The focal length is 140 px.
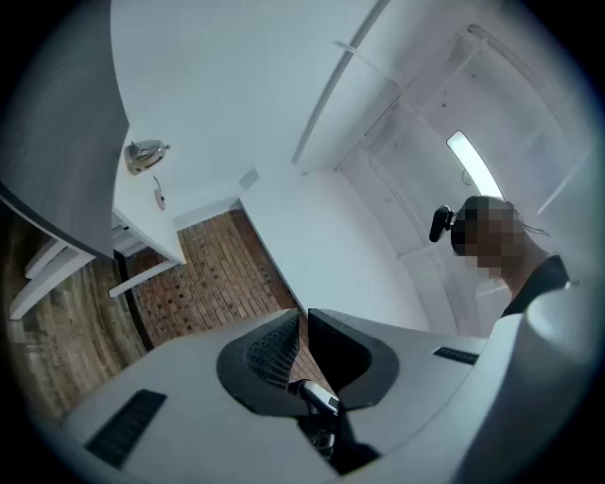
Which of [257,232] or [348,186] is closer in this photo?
[257,232]

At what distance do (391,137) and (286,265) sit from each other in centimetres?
207.4

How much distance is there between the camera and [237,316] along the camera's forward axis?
3.475 ft

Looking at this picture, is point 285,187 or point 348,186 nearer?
point 285,187

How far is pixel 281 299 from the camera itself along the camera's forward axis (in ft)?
4.128

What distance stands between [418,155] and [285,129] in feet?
5.270

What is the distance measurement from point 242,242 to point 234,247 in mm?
86

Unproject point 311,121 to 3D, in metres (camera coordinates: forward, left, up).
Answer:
(1.091, -0.088, 1.098)

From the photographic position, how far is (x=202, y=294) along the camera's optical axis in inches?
39.70

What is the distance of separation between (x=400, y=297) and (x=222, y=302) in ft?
7.031

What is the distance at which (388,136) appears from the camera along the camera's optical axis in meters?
1.481

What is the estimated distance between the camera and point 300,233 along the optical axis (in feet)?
4.675

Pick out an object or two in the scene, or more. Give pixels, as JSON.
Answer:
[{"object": "kettle", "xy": [144, 156]}]

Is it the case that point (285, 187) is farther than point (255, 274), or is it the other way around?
point (285, 187)

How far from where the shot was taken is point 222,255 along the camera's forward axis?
3.913 ft

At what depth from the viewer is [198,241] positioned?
114.1 centimetres

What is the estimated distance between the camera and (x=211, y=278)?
3.555 feet

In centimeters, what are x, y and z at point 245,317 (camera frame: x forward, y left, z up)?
(108.1, 48.3, -66.1)
